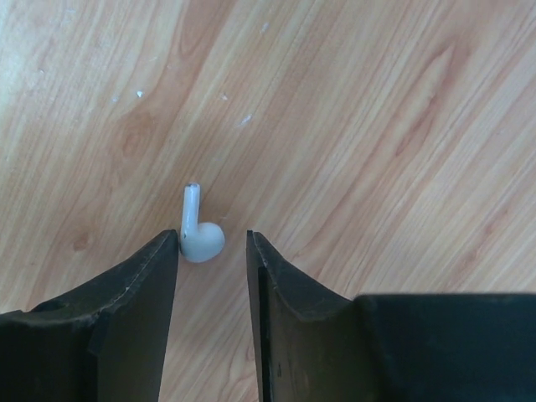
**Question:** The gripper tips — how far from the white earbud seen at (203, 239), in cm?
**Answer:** 0.3 cm

